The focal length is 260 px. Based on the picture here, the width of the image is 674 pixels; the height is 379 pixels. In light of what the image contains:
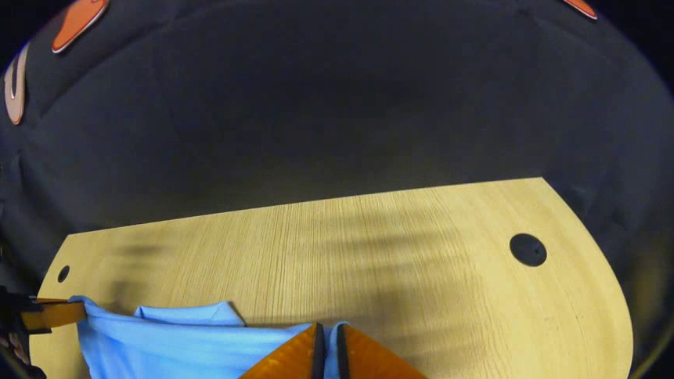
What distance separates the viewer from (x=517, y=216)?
0.258 meters

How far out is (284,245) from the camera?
27.4cm

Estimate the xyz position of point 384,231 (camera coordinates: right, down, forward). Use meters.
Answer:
(0.054, 0.052, 0.274)

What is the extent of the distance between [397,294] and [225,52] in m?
0.294

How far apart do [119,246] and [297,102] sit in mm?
393

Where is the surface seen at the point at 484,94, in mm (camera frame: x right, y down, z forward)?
(157, -120, 217)

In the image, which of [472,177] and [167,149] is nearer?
[167,149]

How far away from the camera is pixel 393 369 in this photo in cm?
8.0

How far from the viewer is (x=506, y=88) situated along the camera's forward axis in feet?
0.678

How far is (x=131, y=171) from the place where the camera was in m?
0.256

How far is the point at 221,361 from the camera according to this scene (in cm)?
15.5

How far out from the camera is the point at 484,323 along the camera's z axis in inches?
6.28

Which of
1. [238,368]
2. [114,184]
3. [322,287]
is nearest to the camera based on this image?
[238,368]

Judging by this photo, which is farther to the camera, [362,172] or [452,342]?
[362,172]

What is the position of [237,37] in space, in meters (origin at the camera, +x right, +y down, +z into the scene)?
(-0.082, -0.153, 0.167)

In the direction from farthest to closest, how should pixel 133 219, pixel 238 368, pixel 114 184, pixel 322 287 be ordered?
1. pixel 133 219
2. pixel 114 184
3. pixel 322 287
4. pixel 238 368

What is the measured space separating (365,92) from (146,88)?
8.74 inches

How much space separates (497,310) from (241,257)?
0.278 m

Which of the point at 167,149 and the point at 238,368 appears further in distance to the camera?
the point at 167,149

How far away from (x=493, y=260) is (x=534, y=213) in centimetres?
12.1

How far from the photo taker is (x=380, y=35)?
0.176 m

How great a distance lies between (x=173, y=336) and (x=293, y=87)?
0.298 m

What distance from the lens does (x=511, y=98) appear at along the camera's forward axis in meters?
0.216
